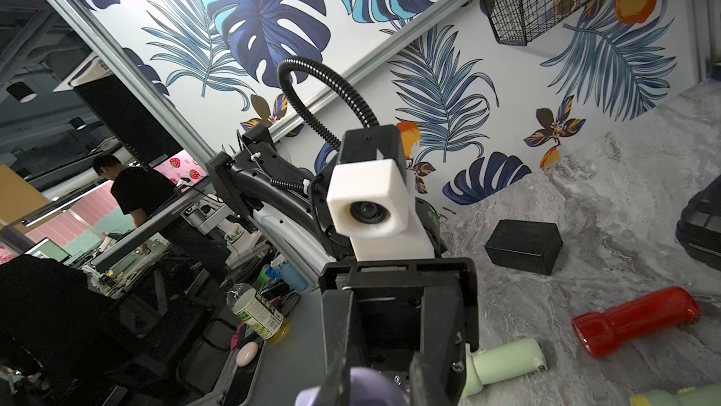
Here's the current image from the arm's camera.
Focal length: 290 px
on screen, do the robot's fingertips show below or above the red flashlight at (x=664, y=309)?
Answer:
Below.
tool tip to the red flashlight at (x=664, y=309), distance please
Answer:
39.3 cm.
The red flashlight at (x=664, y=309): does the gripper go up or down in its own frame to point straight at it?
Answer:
Down.
